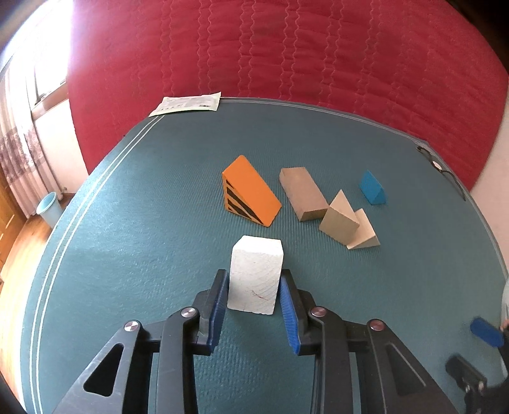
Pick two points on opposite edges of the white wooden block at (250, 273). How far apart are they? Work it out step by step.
Physical size: about 2.9 cm
Edge pixels: (230, 271), (279, 278)
Apparent size = sqrt((279 - 230)^2 + (278 - 271)^2) = 49 px
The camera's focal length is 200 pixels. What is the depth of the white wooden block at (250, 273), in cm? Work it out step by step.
Distance = focal length * physical size / apparent size = 200 * 2.9 / 49 = 11.8 cm
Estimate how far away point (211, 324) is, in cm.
7.4
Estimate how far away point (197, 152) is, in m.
0.23
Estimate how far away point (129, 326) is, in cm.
6.3
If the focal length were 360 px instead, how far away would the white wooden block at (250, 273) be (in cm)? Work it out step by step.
Distance = focal length * physical size / apparent size = 360 * 2.9 / 49 = 21.3 cm
